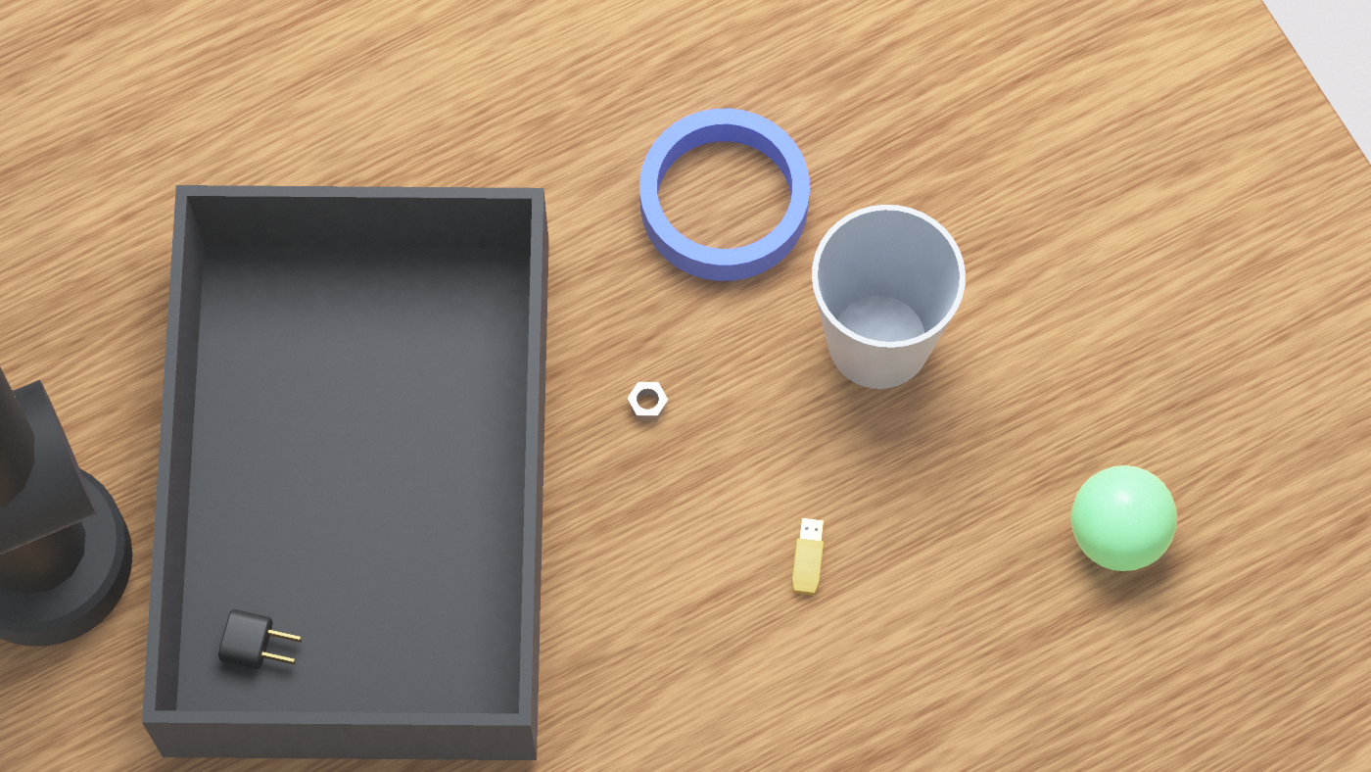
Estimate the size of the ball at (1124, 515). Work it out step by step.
True size: about 5.6 cm
Edges: (1124, 465), (1124, 570)
Size in pixels = 570 - 465 = 105 px
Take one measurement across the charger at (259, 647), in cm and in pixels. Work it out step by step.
True size: about 2.9 cm
Edges: (255, 668), (266, 616)
Size in pixels = sqrt((266 - 255)^2 + (668 - 616)^2) = 53 px
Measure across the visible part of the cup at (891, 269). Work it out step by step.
True size: about 9.9 cm
Edges: (835, 364), (925, 214)
Size in pixels = sqrt((925 - 835)^2 + (364 - 214)^2) = 175 px
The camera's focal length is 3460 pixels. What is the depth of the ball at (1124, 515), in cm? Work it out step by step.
Distance from the camera = focal length * true size / size in pixels = 3460 * 5.6 / 105 = 184.5 cm
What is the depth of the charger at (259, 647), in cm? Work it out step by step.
Distance from the camera = focal length * true size / size in pixels = 3460 * 2.9 / 53 = 189.3 cm
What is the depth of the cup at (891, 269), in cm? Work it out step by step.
Distance from the camera = focal length * true size / size in pixels = 3460 * 9.9 / 175 = 195.7 cm
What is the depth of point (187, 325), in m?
1.886
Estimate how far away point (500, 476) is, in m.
1.902
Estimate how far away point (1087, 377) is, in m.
1.924
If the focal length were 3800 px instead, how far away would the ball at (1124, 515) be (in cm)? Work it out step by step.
Distance from the camera = focal length * true size / size in pixels = 3800 * 5.6 / 105 = 202.7 cm
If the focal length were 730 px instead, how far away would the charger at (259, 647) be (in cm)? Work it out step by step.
Distance from the camera = focal length * true size / size in pixels = 730 * 2.9 / 53 = 39.9 cm
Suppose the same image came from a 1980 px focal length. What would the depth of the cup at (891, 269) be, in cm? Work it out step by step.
Distance from the camera = focal length * true size / size in pixels = 1980 * 9.9 / 175 = 112.0 cm
